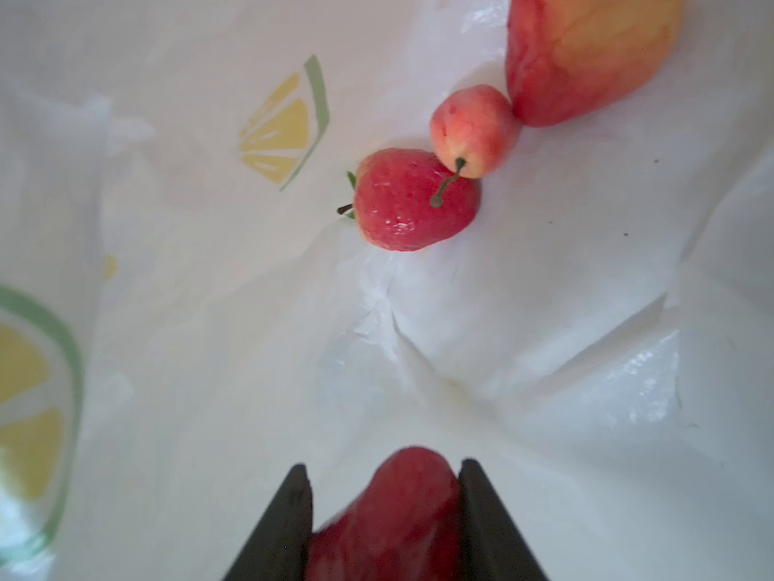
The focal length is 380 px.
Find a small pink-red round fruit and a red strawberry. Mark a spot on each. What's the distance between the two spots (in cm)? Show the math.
Small pink-red round fruit: pixel (475, 131), depth ≈ 16.7 cm
Red strawberry: pixel (388, 534), depth ≈ 7.7 cm
Gap in the image plane ≈ 11.3 cm
Depth gap = 16.7 - 7.7 = 9.0 cm
Total distance = sqrt(gap in the image plane^2 + depth gap^2) = sqrt(11.3^2 + 9.0^2) = 14.4 cm
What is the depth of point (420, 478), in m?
0.087
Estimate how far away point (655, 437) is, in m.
0.138
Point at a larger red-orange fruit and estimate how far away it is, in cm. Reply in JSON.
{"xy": [593, 46], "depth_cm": 13.9}
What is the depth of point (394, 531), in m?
0.078
